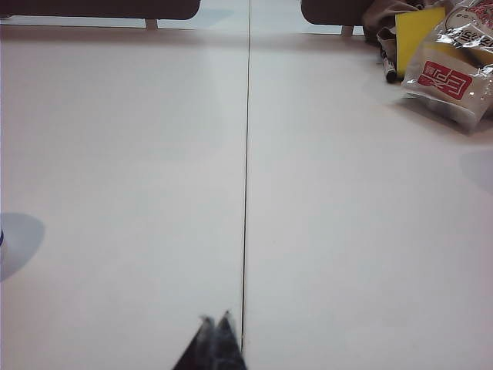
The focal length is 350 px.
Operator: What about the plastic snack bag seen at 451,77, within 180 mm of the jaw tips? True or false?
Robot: False.
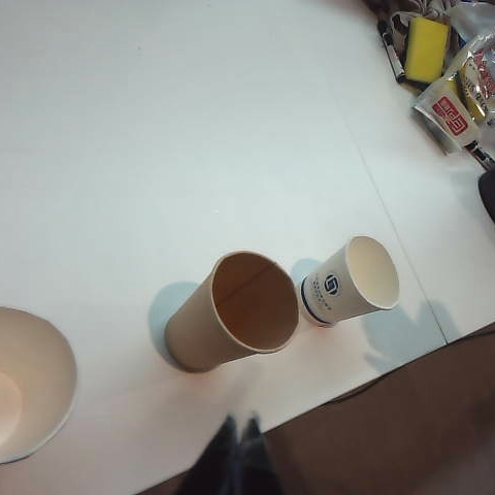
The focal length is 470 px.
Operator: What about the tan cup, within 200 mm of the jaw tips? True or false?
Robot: False.
